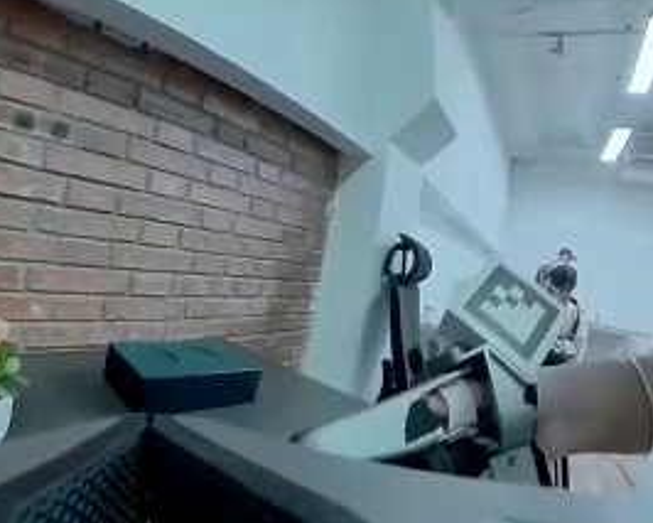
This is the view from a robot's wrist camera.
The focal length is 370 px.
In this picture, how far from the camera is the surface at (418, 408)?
22.2 cm
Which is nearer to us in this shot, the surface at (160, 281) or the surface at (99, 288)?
The surface at (99, 288)
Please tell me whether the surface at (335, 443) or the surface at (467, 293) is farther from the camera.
The surface at (467, 293)
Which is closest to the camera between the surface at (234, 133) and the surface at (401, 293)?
The surface at (234, 133)
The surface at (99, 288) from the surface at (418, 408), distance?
66.5 cm
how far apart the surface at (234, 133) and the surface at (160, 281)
44.0 cm
